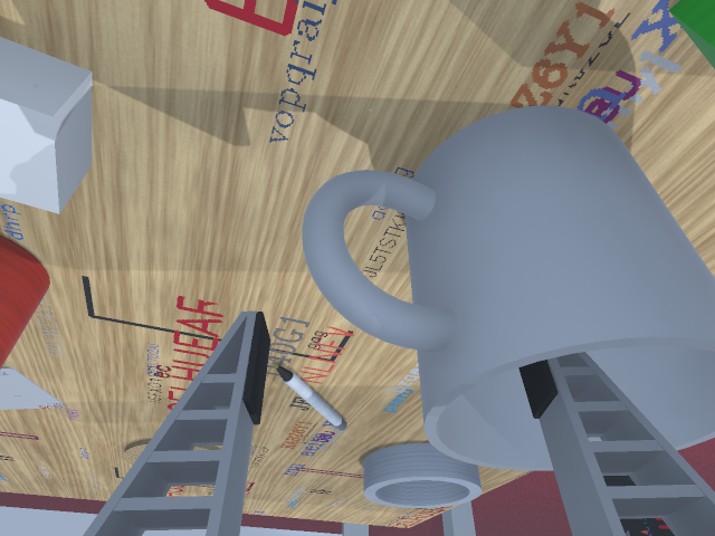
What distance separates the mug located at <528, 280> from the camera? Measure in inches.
3.6 in
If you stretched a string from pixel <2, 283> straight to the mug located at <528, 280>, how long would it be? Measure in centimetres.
18.3 cm
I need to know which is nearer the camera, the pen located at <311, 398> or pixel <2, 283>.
pixel <2, 283>
